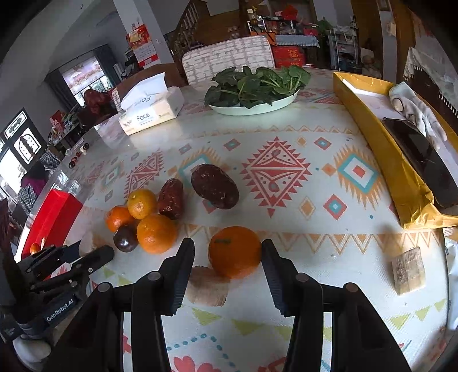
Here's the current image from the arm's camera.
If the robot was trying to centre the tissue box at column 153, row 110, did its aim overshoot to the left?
no

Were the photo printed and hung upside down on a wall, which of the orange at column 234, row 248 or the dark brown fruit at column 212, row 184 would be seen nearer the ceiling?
the orange

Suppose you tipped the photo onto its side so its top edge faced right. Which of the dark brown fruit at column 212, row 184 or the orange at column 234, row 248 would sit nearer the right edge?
the dark brown fruit

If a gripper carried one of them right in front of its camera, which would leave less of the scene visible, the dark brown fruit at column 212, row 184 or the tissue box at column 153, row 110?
the tissue box

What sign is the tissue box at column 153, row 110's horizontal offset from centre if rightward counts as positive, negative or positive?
negative

